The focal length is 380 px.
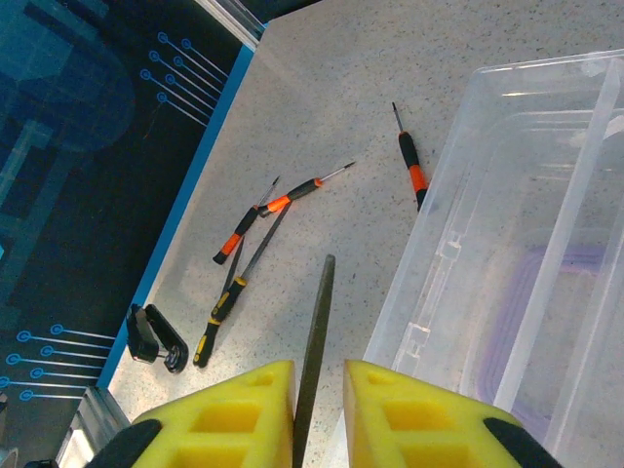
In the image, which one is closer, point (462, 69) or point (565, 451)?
point (565, 451)

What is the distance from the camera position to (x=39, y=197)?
570 mm

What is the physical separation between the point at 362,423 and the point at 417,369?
0.260 metres

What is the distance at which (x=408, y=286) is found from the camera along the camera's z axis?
0.193 m

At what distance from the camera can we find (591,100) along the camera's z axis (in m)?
0.176

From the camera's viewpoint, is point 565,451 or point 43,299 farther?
point 43,299

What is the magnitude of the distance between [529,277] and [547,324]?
34mm

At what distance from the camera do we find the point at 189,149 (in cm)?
72.0

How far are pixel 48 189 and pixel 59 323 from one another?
21.7 cm

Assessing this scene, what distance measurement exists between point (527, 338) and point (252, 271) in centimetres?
36.0

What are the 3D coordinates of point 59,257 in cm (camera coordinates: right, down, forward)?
(-40.3, 3.2, 60.1)

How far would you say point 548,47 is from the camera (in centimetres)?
32.3

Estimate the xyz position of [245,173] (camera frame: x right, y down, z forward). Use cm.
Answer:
(-10.2, -9.7, 56.9)

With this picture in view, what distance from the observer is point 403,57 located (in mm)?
436

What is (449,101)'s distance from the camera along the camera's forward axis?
1.215ft

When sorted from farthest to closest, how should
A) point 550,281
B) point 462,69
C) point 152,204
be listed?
point 152,204
point 462,69
point 550,281

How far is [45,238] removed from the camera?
584mm

